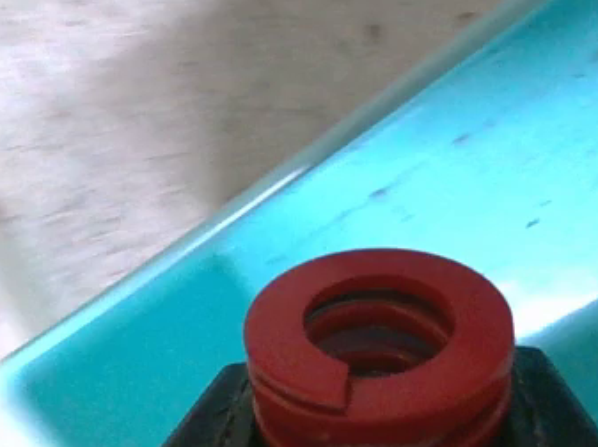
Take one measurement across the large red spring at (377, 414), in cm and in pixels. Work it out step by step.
Actual size ≈ 2.7 cm
Edges: (256, 414), (504, 414)
Apparent size = 504 − 256 = 248 px
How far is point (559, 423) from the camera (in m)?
0.074
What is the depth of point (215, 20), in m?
0.174
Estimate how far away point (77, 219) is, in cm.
20.5
